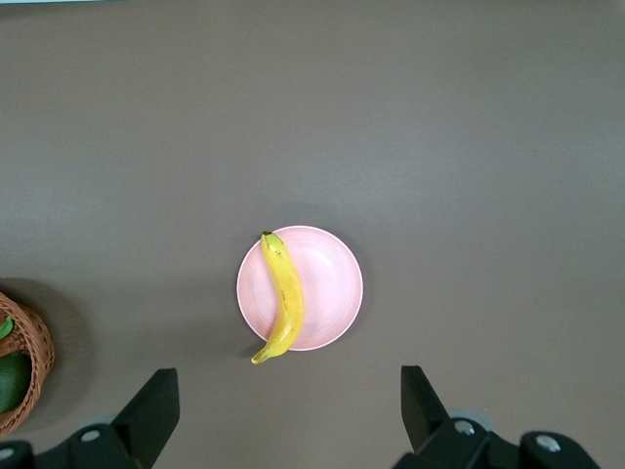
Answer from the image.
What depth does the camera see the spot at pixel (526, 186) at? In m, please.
It's 0.617 m away.
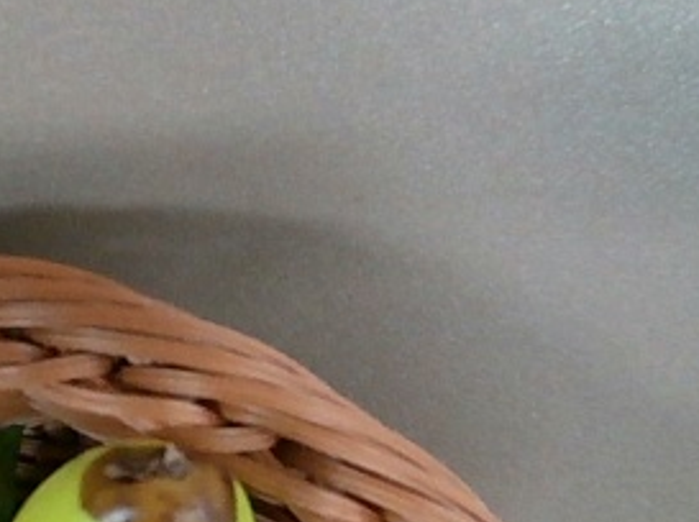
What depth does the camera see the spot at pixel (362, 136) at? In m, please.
It's 0.179 m away.
